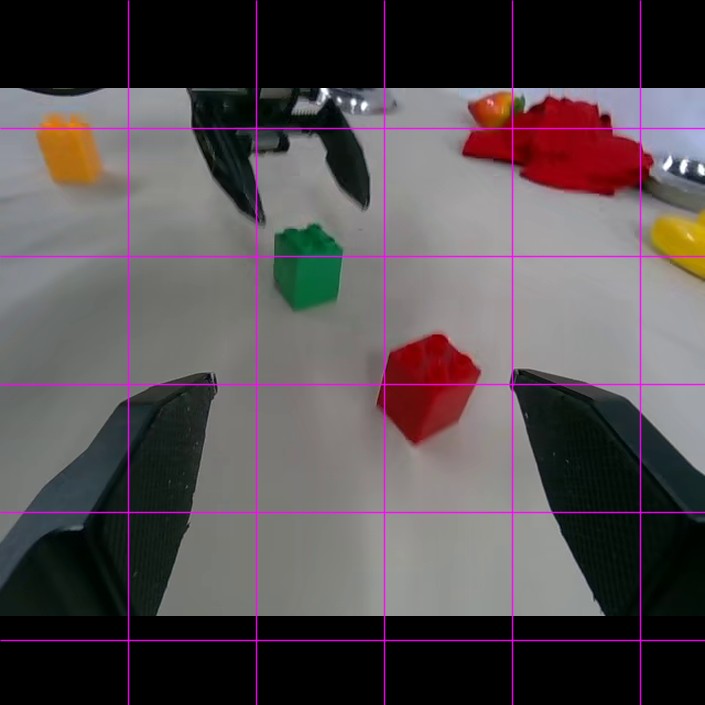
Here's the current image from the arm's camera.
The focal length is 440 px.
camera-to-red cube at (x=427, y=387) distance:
189 mm
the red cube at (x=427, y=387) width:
48 mm
